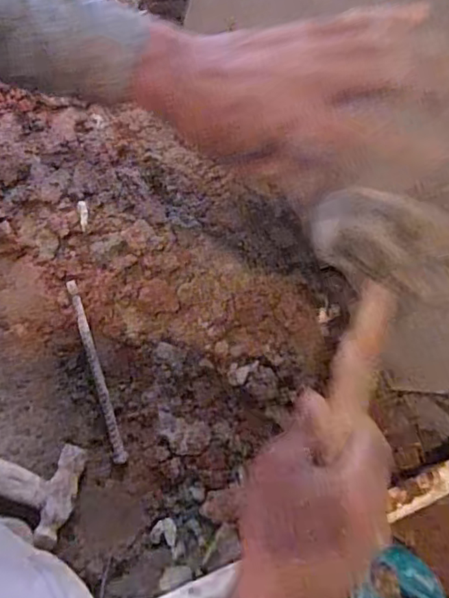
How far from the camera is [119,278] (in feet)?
2.268

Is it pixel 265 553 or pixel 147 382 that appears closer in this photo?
pixel 265 553

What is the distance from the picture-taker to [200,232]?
2.347 ft

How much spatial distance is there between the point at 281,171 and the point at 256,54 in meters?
0.513

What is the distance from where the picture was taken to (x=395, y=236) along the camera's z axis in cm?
40.2

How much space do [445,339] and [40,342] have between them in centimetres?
45.8

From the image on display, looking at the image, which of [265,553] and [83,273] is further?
[83,273]

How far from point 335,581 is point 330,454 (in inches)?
2.60

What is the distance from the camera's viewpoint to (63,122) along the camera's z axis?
685 mm

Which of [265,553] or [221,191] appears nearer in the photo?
[265,553]

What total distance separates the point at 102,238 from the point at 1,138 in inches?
8.05

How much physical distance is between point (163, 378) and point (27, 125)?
0.382 meters

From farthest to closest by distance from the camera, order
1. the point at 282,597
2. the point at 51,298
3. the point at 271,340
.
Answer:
the point at 271,340
the point at 51,298
the point at 282,597

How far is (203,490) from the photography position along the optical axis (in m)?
0.718

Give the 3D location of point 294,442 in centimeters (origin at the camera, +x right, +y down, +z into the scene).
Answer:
(4.3, 8.9, 41.9)

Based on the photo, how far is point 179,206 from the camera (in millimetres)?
709

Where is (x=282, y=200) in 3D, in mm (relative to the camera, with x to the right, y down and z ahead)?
(83, -147, 788)

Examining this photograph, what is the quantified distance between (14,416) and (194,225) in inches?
12.85

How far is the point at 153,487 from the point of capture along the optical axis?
0.714 meters

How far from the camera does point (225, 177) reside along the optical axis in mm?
757

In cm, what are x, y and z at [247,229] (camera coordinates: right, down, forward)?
(3.0, -10.0, 75.0)

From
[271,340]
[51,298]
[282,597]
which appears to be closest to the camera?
[282,597]

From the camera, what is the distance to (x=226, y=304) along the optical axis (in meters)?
0.727
